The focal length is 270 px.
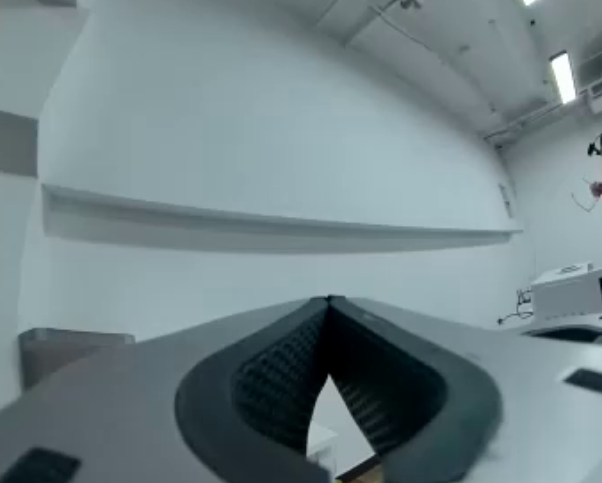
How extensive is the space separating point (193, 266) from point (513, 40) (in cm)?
359.5

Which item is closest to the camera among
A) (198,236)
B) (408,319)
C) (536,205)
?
(408,319)

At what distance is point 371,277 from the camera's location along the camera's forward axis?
5.615ft

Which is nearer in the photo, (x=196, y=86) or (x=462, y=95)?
(x=196, y=86)

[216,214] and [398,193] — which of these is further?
[398,193]

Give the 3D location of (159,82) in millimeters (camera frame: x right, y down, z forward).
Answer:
(-636, -652, 967)

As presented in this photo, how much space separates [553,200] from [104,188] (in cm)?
563.1

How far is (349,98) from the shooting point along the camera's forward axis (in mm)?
1713

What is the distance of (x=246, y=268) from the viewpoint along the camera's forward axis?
126.3 cm

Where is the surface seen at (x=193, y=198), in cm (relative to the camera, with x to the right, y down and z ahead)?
(-42.0, -15.3, 101.1)

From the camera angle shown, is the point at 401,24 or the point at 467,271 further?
the point at 467,271

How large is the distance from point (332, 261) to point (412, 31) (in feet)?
6.994

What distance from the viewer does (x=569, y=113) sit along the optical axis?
2.939 m

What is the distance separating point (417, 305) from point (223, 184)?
5.289 ft

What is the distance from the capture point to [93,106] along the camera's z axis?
0.809 meters

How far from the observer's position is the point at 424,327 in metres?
0.088

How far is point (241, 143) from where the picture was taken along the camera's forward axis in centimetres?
116.5

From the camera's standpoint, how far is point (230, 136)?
44.85 inches

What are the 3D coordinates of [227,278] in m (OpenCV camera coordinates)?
(-0.323, 0.170, 1.202)

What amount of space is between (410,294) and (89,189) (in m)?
1.947

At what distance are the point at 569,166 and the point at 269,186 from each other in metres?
5.056

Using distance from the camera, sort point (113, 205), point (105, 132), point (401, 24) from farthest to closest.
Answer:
point (401, 24)
point (113, 205)
point (105, 132)

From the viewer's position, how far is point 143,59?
0.928 meters
